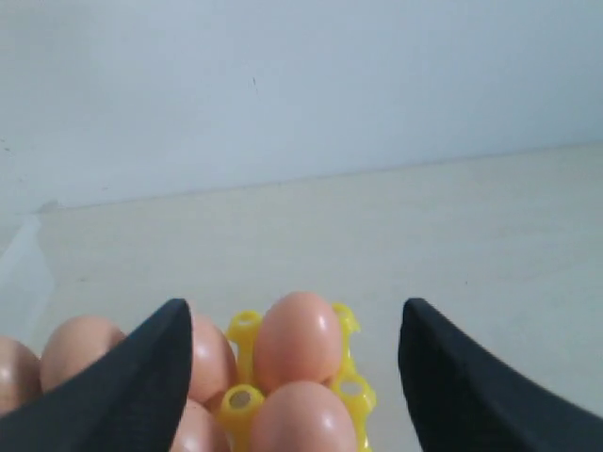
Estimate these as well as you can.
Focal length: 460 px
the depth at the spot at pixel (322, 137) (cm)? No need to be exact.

40

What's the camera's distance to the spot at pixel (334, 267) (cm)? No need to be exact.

32

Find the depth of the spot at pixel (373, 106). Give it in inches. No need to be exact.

15

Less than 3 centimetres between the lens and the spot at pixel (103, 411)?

No.

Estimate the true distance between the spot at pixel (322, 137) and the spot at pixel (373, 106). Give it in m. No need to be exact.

0.05

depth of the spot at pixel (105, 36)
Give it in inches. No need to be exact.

13

